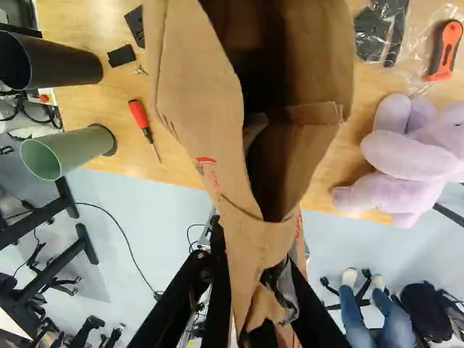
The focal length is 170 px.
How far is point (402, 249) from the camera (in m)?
1.47
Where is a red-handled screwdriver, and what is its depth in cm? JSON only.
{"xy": [138, 109], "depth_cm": 41.7}
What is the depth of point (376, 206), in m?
0.40
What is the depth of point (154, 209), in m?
1.49
